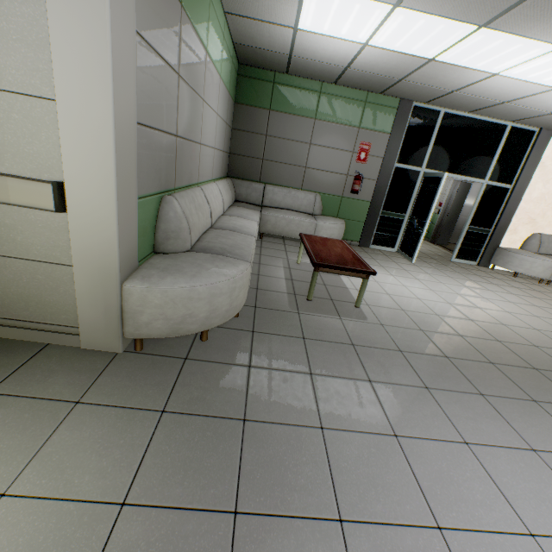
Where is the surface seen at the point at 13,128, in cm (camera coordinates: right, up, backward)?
(-148, 83, -156)

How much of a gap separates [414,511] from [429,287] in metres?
4.14

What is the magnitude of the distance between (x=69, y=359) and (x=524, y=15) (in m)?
5.12

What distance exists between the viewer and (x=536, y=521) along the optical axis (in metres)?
1.46

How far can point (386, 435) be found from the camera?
181 centimetres

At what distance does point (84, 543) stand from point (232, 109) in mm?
6469

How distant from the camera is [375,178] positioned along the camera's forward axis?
6496mm

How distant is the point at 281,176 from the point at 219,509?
20.3 ft

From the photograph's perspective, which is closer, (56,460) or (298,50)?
(56,460)

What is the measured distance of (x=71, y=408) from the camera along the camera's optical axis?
5.27ft

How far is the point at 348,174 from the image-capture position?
6453 mm

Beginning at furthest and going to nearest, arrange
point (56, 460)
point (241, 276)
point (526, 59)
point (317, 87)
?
point (317, 87) → point (526, 59) → point (241, 276) → point (56, 460)

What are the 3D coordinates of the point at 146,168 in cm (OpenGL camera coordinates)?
(-99, 82, -210)

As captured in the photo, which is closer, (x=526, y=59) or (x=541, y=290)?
(x=526, y=59)

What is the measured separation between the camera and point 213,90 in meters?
3.84

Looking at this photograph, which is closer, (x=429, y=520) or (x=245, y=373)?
(x=429, y=520)

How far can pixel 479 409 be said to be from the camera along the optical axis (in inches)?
86.4

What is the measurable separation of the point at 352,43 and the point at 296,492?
5.17 m

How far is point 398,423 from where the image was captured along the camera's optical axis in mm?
1915

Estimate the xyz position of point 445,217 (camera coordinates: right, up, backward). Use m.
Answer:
(5.68, 1.95, -9.24)

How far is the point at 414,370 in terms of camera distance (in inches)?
99.3

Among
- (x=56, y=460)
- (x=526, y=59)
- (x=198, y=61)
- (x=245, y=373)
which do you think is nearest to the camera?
(x=56, y=460)

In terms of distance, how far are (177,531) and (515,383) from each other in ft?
9.98
